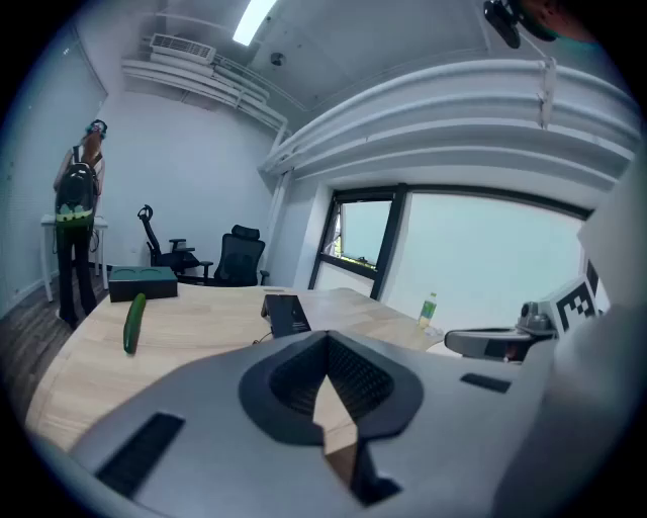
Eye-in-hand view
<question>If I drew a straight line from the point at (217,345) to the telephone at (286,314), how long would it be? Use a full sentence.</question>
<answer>A string stretched from the point at (217,345) to the telephone at (286,314) would measure 205 millimetres.</answer>
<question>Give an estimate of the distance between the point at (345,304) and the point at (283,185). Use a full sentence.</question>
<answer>Between the point at (345,304) and the point at (283,185), the distance is 1873 millimetres.</answer>
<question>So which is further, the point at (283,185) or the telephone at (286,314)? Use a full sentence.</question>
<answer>Of the point at (283,185) and the telephone at (286,314), the more remote from the camera is the point at (283,185).</answer>
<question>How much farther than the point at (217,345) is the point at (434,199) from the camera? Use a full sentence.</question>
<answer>With the point at (217,345) set to zero depth, the point at (434,199) sits at 775 millimetres.</answer>
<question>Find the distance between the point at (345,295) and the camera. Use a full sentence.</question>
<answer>The camera is separated from the point at (345,295) by 1004 millimetres.</answer>
